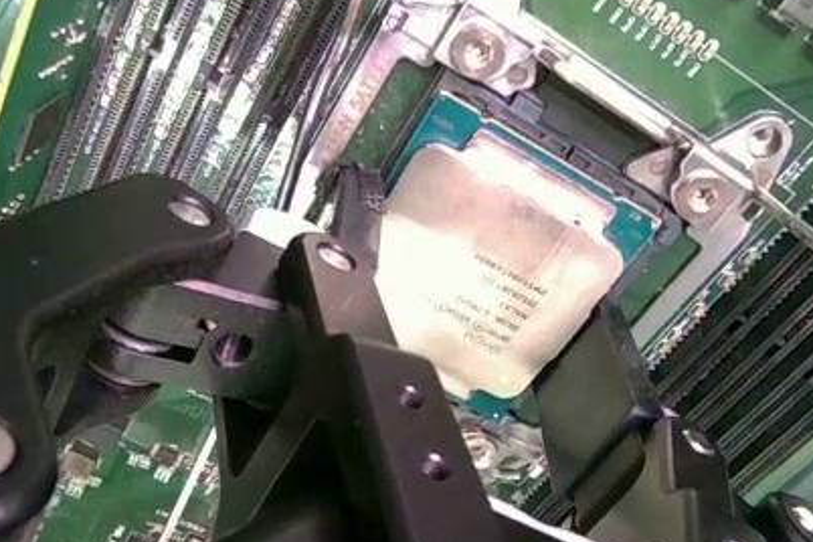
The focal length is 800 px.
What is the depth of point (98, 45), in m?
0.131
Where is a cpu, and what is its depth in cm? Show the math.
Pixel: (504, 272)
Edge pixels: (385, 204), (586, 317)
Size in pixels = √((586 - 385)² + (317 - 204)²) = 231 px
Actual size ≈ 4.4 cm
Depth = focal length × actual size / size in pixels = 800 × 4.4 / 231 = 15.2 cm
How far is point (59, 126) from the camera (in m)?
0.134
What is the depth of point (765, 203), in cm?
14.0
